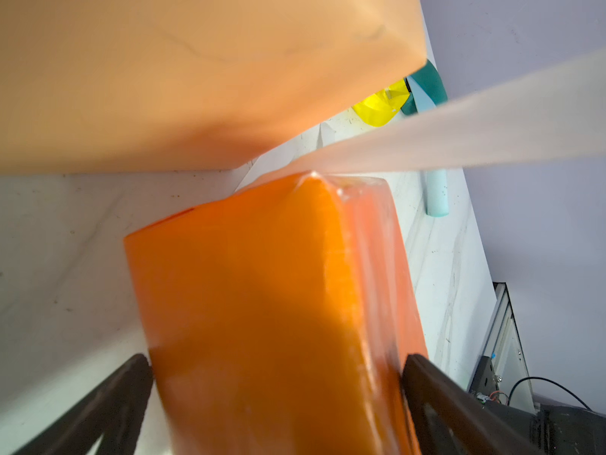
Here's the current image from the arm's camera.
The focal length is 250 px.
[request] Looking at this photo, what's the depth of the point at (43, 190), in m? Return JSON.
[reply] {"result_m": 0.11}
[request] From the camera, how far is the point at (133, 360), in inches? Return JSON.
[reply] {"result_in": 3}
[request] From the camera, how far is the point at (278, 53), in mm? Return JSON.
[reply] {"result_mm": 60}
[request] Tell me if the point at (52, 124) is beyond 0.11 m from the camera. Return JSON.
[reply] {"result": false}
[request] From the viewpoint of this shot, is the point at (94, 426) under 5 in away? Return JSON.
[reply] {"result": true}
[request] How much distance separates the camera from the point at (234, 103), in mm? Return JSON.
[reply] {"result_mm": 78}
